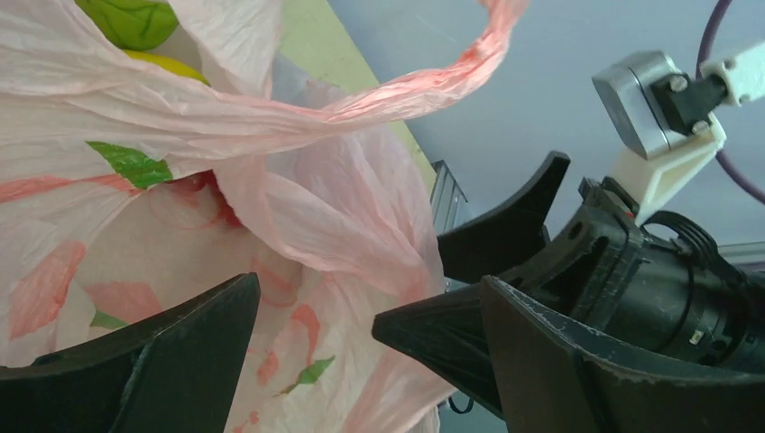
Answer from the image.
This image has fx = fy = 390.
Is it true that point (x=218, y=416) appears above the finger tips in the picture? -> No.
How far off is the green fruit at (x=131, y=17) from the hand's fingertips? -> 0.246 meters.
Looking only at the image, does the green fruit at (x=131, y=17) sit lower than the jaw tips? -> No.
